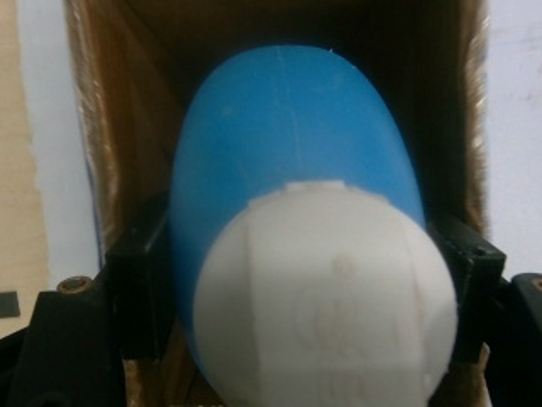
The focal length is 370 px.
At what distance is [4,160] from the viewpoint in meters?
0.274

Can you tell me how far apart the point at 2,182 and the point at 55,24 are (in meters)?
0.127

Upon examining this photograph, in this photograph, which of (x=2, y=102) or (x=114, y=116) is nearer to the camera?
(x=114, y=116)

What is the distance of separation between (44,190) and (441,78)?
0.276 meters

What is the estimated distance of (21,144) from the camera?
0.272 metres

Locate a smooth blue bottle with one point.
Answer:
(290, 134)

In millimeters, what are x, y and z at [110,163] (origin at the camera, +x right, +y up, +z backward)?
(-45, 11, -101)

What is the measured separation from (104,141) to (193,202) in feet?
0.129

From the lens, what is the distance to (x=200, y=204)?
0.077 m

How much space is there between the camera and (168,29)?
0.134 m

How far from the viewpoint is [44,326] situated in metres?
0.060

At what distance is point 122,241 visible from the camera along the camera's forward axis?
0.077 meters

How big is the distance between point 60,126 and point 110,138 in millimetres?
200

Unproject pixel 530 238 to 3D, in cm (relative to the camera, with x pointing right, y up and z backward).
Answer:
(17.6, -2.4, -25.8)

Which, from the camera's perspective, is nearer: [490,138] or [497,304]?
[497,304]

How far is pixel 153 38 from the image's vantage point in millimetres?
135

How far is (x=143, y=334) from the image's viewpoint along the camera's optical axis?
77 millimetres

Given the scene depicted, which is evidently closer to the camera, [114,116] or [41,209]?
[114,116]

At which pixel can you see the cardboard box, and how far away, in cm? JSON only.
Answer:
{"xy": [138, 128], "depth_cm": 12.2}
